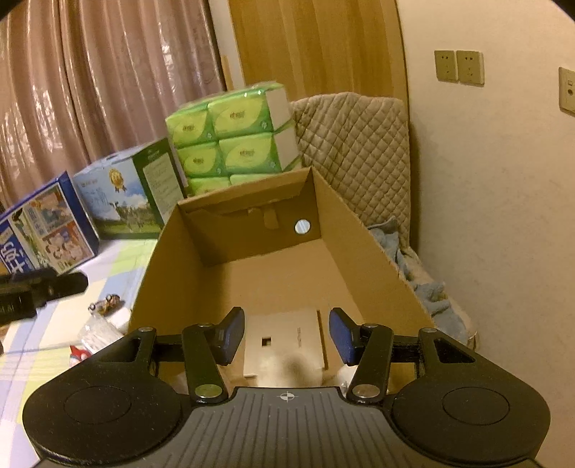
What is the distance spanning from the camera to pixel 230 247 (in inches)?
16.84

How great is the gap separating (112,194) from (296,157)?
16.61 inches

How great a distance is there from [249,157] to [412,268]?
22.47 inches

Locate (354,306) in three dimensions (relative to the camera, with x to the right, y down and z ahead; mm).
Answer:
(84, 71, 324)

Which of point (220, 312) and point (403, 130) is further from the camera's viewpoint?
point (403, 130)

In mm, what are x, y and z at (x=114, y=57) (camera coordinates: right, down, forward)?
(-958, -1063, 969)

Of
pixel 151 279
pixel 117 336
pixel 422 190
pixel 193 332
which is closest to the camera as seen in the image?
pixel 193 332

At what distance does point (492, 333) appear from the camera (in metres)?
0.604

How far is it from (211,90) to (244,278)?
1.286m

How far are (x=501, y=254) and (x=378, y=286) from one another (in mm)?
570

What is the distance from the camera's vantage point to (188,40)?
3.455ft

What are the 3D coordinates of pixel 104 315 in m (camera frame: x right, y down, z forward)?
(-0.324, 0.117, 0.388)

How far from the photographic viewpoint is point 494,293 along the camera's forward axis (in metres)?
0.585

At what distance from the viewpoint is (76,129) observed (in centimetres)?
106.6

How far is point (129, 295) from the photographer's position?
42.2 cm

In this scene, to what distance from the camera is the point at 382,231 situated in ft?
2.565

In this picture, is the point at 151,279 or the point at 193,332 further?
the point at 151,279

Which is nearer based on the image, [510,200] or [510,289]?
[510,200]

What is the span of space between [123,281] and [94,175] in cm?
26.4

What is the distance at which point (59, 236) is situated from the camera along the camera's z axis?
47.9 centimetres

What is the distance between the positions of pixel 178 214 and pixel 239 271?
13.0cm

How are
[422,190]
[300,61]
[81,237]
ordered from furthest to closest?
1. [422,190]
2. [300,61]
3. [81,237]

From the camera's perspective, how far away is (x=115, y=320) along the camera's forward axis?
0.369 metres
